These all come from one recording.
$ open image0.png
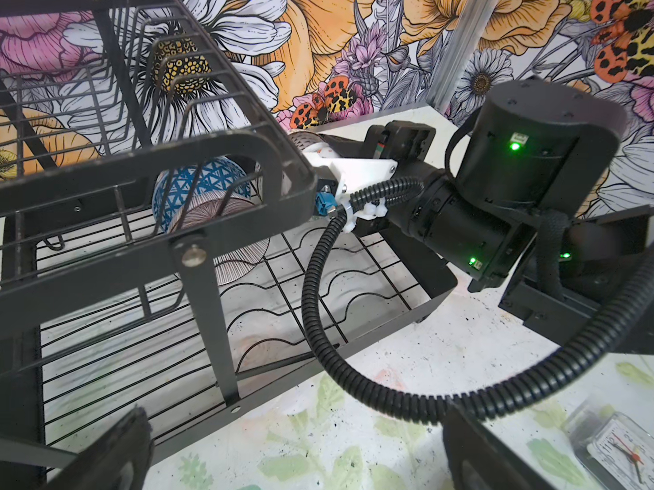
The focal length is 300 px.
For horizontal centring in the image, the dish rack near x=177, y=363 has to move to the right.
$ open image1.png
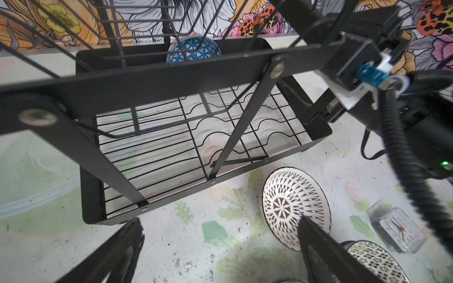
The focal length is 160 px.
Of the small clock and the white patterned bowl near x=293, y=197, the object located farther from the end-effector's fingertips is the small clock.
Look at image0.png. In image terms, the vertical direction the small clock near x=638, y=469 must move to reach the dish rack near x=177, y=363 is up.
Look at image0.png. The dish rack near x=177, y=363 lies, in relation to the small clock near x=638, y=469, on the left side of it in the image.
